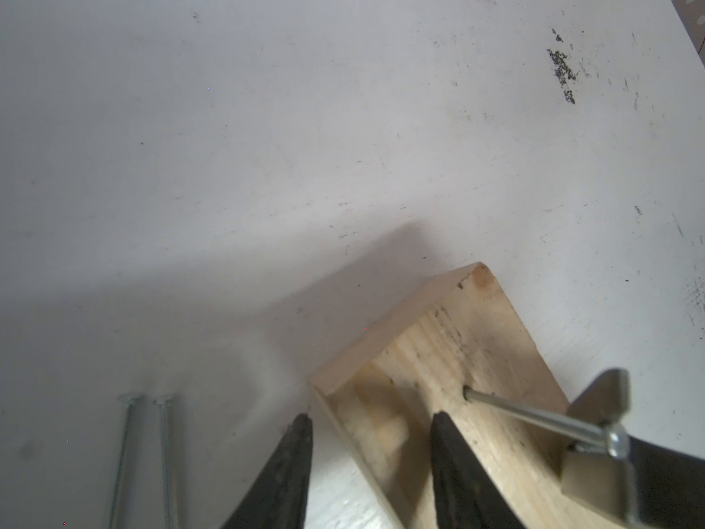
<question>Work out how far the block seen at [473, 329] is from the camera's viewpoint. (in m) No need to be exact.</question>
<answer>Looks like 0.11 m.</answer>
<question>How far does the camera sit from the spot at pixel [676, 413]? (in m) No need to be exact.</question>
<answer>About 0.19 m from the camera.</answer>
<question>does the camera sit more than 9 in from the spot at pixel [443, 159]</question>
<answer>No</answer>
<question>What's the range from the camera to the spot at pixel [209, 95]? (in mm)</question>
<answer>The depth is 138 mm.</answer>
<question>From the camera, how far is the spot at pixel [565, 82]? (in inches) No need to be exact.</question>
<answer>I'd say 9 in.</answer>
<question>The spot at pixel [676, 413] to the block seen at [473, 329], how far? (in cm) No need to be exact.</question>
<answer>The distance is about 21 cm.</answer>
